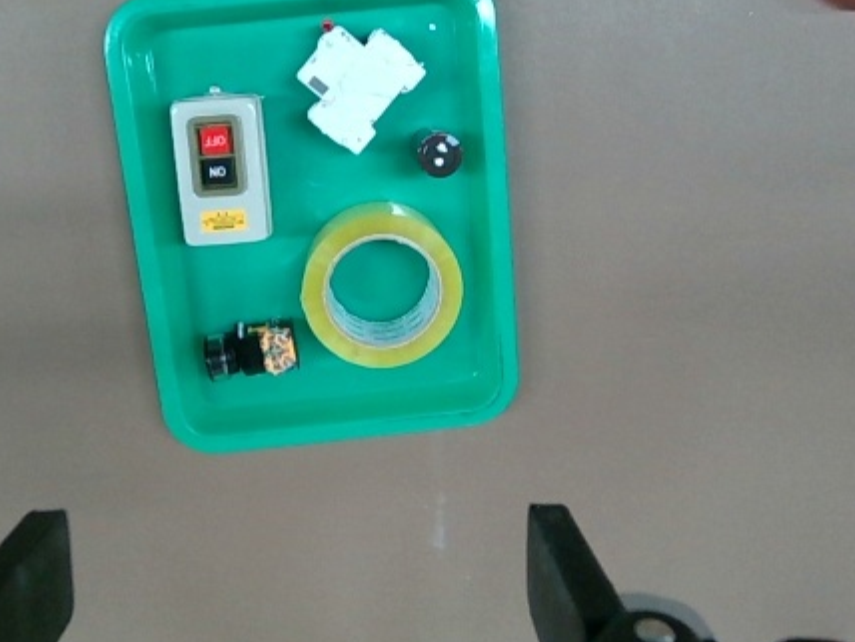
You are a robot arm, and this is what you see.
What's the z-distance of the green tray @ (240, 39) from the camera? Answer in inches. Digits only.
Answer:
21.4
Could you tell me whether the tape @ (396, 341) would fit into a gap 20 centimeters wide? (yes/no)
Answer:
yes
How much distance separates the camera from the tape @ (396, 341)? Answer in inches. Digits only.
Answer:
21.8
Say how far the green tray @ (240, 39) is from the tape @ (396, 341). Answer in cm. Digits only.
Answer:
24.0
